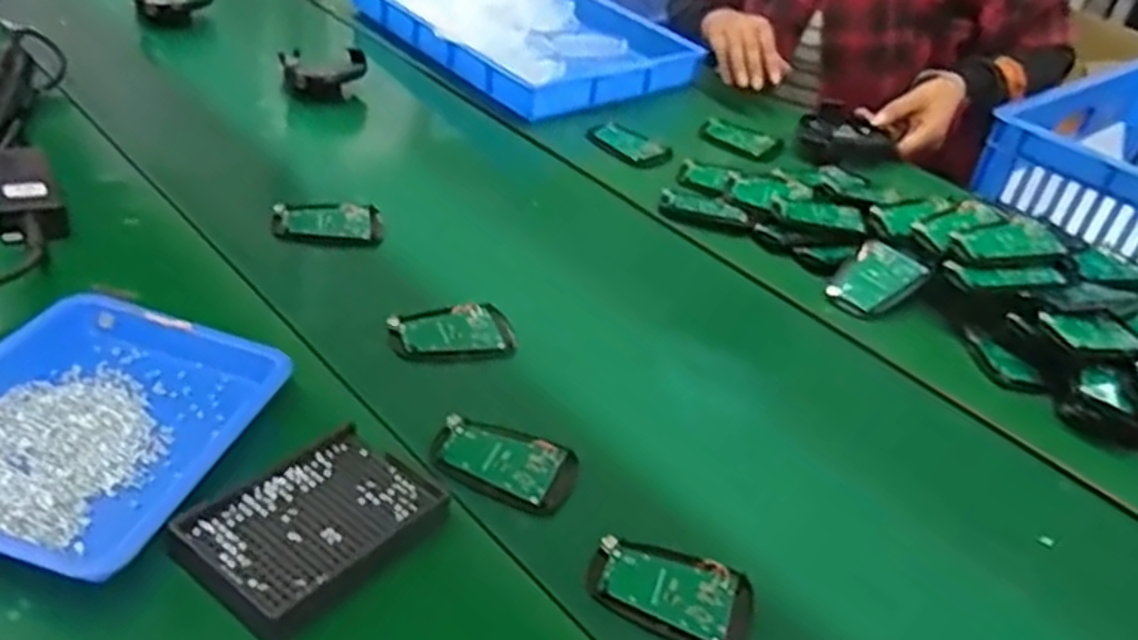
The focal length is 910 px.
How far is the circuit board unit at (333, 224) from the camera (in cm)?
83.1
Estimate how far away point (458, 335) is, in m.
0.72
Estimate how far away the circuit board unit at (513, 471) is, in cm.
62.0
